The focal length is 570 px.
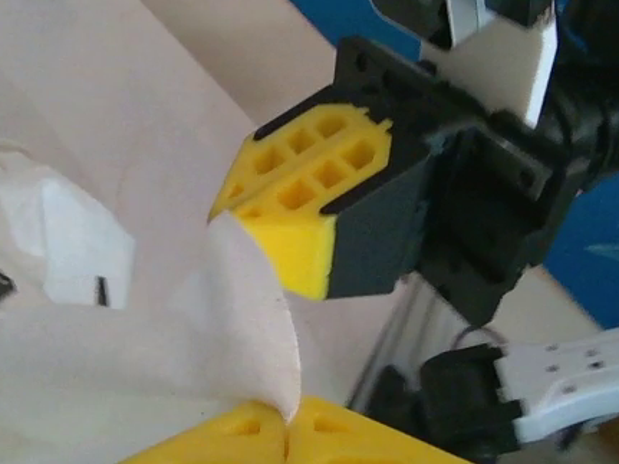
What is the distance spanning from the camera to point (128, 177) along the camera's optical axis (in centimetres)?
52.0

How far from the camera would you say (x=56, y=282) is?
1.252 feet

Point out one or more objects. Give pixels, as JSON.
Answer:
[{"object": "t-shirt", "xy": [35, 361]}]

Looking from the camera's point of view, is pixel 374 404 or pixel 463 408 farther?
pixel 374 404

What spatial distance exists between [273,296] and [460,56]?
0.386 ft

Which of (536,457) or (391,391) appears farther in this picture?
(536,457)

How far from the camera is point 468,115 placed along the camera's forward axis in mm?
178

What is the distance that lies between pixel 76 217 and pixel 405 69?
0.30 metres

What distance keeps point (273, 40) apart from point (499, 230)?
60.4 centimetres

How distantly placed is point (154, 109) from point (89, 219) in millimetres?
222

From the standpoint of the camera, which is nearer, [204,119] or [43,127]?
[43,127]

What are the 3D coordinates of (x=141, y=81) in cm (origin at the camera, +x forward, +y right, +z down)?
(61.5, -18.7, -16.8)

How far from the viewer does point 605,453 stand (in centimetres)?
82.0

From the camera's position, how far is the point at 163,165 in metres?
0.56

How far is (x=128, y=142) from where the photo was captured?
547 millimetres

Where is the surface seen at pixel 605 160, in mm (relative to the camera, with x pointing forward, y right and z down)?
(220, 113, -28)

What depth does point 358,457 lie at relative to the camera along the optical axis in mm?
73

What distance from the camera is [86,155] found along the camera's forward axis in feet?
1.64
